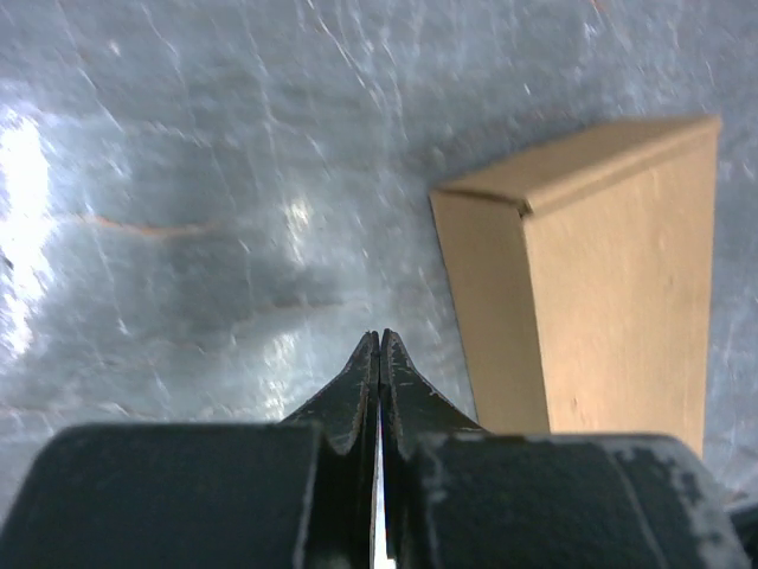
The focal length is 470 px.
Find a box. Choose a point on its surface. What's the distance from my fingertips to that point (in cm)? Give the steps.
Where the fingertips would meet: pixel (378, 346), depth ≈ 14.9 cm
Box: pixel (577, 242), depth ≈ 14.3 cm
Forward = object depth - fingertip depth = 14.3 - 14.9 = -0.6 cm
Right of the fingertips ≈ 6.1 cm
Down from the fingertips ≈ -3.3 cm
Total distance = √(forward² + right² + down²) = √((-0.6)² + 6.1² + (-3.3)²) = 7.0 cm
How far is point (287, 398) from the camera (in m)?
0.17
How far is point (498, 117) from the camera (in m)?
0.18
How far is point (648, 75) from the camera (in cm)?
21.0
